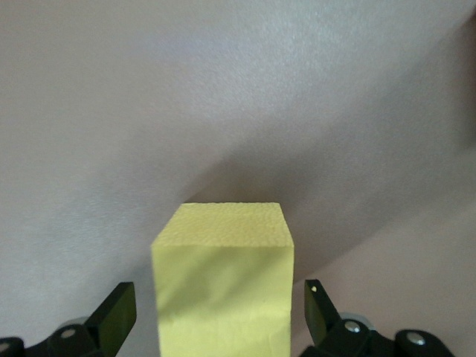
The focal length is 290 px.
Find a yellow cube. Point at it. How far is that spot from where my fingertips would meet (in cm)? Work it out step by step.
Where the fingertips would meet: at (220, 284), depth ~ 16.4 cm
Yellow cube: at (224, 256), depth ~ 11.1 cm
Forward = object depth - fingertip depth = 11.1 - 16.4 = -5.3 cm
Right of the fingertips ~ 0.5 cm
Down from the fingertips ~ -3.0 cm
Distance = sqrt(forward**2 + right**2 + down**2) = sqrt((-5.3)**2 + 0.5**2 + (-3.0)**2) = 6.1 cm
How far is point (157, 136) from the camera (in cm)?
16.2
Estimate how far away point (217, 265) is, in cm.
11.1
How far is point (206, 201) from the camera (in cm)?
16.9
